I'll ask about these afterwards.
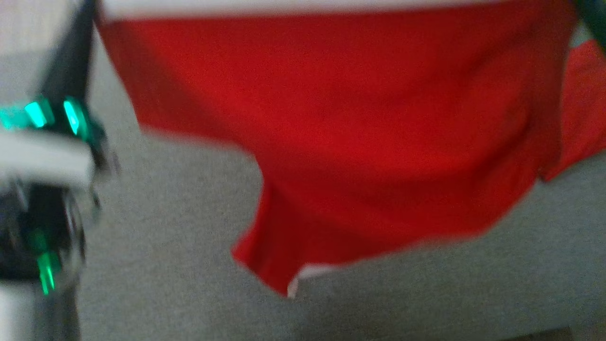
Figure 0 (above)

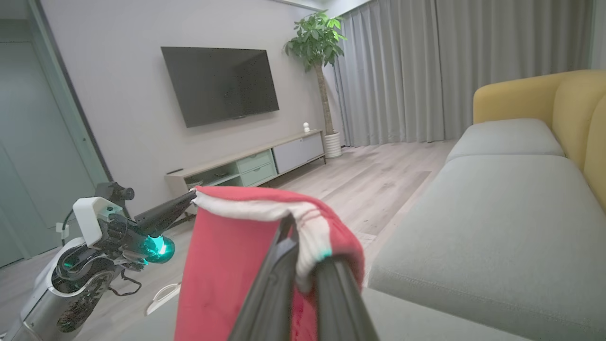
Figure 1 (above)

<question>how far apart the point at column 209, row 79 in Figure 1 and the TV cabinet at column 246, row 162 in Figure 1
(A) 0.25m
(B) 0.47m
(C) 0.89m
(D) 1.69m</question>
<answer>(C)</answer>
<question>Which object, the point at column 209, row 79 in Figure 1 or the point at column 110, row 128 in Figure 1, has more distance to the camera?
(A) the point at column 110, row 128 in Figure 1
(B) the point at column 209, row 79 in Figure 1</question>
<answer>(B)</answer>
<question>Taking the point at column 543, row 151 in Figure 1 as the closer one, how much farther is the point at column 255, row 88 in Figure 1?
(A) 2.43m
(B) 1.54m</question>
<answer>(B)</answer>
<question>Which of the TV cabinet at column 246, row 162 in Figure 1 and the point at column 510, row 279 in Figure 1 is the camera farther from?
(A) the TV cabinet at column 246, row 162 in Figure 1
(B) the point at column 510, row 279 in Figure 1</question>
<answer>(A)</answer>
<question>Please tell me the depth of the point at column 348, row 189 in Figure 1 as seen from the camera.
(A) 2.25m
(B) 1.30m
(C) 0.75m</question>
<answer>(A)</answer>
